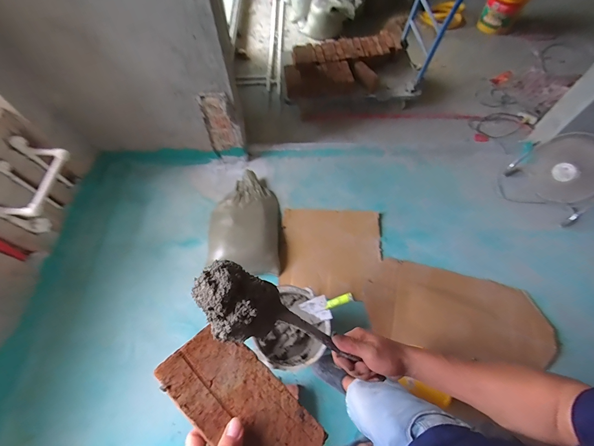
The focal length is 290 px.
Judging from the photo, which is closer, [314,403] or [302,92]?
[314,403]

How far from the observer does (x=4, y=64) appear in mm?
1107

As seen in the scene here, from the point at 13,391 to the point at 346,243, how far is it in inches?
61.75

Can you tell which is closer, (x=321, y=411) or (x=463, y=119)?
(x=321, y=411)

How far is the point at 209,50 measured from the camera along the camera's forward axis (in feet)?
3.95

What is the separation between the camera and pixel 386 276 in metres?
1.49

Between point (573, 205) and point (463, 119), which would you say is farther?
point (463, 119)

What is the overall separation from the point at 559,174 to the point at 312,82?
149.3cm

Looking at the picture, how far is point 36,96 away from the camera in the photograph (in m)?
1.25

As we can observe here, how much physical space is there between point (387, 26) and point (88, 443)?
311.2 centimetres

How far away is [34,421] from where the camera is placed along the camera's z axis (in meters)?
1.16

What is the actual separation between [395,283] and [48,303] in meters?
1.65

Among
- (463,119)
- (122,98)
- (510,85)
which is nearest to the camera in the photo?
(122,98)

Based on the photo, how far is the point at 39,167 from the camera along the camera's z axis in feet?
4.42

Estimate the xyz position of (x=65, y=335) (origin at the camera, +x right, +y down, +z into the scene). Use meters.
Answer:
(-1.062, 0.514, 1.328)

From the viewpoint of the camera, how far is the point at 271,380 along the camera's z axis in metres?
0.38

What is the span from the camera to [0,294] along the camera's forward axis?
119.2 cm

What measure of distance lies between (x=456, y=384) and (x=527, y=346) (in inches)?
49.21

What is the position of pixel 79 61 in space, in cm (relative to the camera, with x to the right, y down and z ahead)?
(-90.2, -66.8, 120.3)

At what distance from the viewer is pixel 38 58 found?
114.4cm

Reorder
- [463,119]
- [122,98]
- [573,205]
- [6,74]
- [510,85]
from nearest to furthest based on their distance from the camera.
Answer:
[6,74] < [122,98] < [573,205] < [463,119] < [510,85]

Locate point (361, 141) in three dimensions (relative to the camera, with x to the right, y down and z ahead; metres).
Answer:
(0.427, -0.539, 1.914)

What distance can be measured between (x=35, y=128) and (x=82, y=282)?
0.73m
